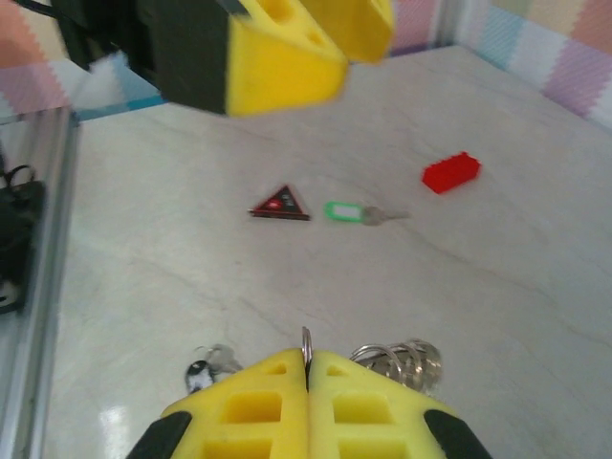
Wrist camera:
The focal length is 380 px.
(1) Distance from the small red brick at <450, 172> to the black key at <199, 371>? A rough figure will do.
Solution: 34 centimetres
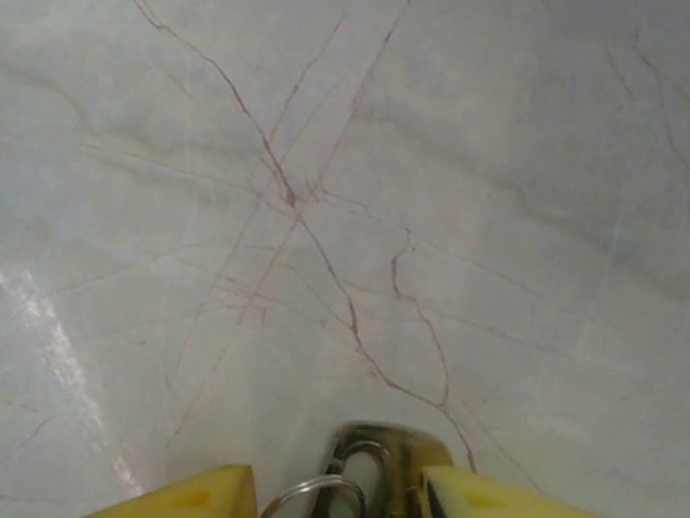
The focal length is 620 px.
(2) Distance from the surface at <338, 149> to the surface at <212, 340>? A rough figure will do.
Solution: 4 centimetres
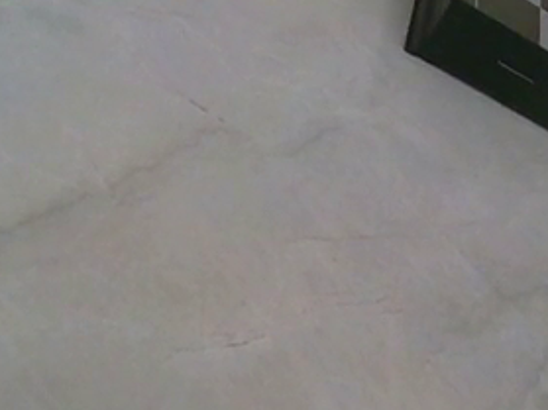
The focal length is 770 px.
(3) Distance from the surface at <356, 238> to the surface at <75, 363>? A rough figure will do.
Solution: 13 centimetres
